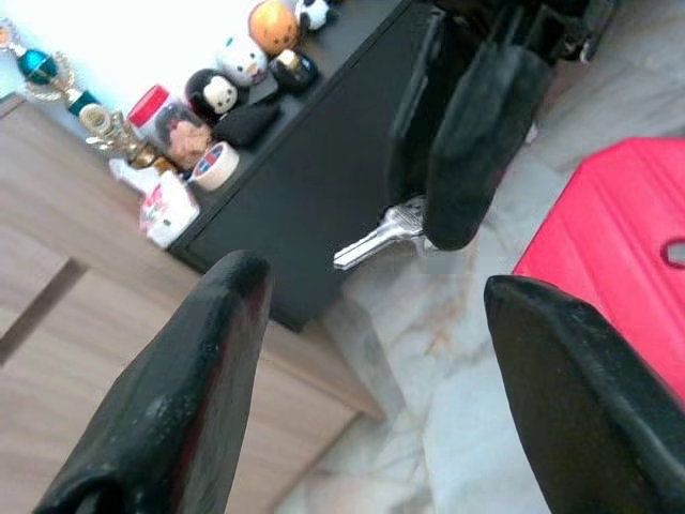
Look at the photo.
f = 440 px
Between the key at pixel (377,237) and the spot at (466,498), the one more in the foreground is the key at pixel (377,237).
